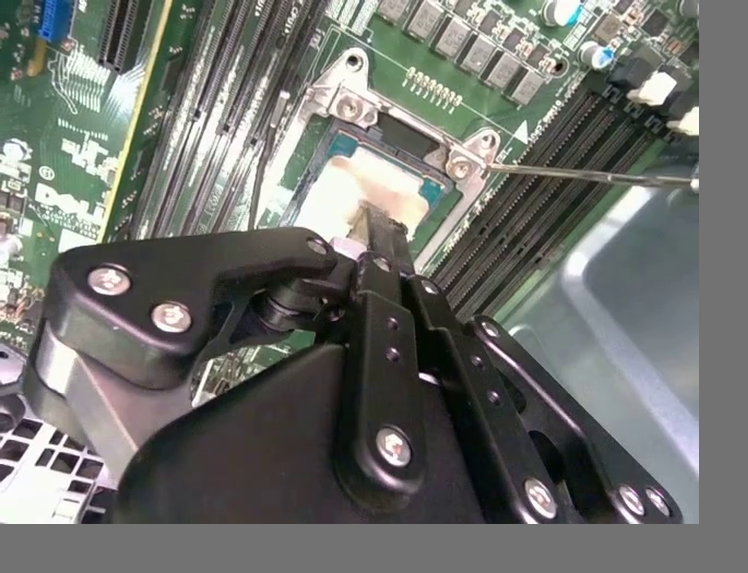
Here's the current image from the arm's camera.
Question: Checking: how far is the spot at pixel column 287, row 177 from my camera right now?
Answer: 163 millimeters

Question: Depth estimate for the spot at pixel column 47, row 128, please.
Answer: 151 millimeters

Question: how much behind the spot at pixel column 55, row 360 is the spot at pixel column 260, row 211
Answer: 103 millimeters

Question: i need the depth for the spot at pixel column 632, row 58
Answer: 137 millimeters

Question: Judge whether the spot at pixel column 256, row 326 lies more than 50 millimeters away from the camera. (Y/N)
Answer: Y

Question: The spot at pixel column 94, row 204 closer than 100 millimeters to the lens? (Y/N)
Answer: N

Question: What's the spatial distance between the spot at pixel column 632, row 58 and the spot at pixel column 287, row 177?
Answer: 122 millimeters

